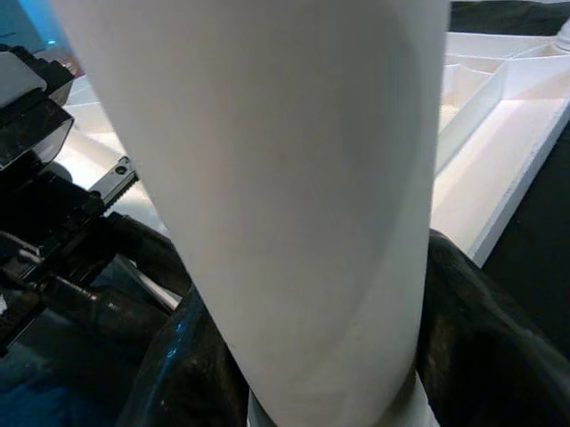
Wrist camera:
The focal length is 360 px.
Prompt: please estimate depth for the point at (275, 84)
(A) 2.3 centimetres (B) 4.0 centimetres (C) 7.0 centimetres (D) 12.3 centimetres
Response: B

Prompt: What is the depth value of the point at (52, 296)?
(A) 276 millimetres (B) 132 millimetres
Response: B

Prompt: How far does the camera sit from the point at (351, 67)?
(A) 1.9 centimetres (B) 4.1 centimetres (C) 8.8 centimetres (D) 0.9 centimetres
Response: B

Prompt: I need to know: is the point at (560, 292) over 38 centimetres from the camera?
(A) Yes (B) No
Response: B

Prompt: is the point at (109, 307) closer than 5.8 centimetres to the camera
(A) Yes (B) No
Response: B

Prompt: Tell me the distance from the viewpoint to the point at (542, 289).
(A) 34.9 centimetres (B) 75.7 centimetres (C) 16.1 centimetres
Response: C

